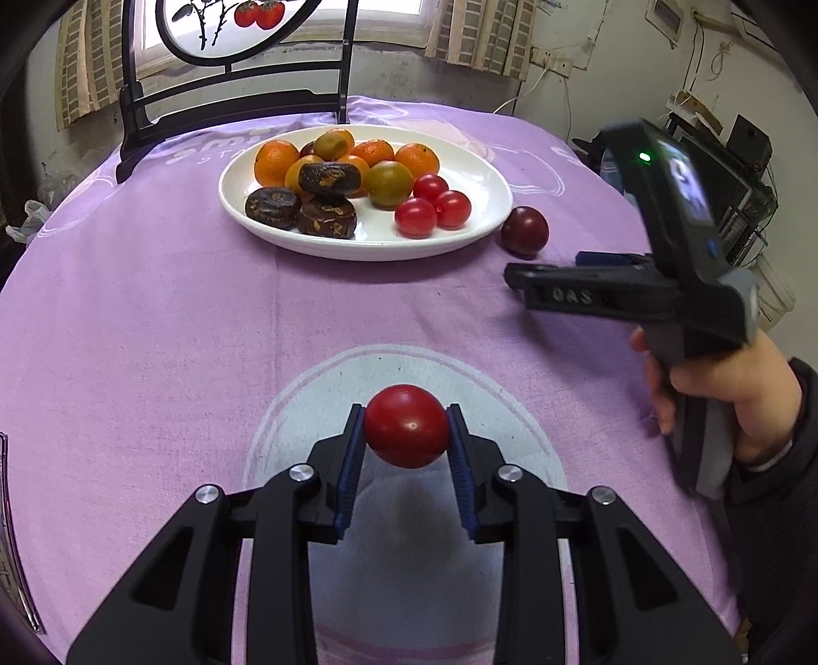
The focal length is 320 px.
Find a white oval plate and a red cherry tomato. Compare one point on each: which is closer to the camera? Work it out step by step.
White oval plate: at (480, 179), depth ≈ 28.1 cm
Red cherry tomato: at (406, 425), depth ≈ 10.4 cm
Compare the depths: 10.4 < 28.1
Answer: red cherry tomato
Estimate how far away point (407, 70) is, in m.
0.767
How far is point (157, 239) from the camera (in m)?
0.199
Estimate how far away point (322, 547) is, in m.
0.108
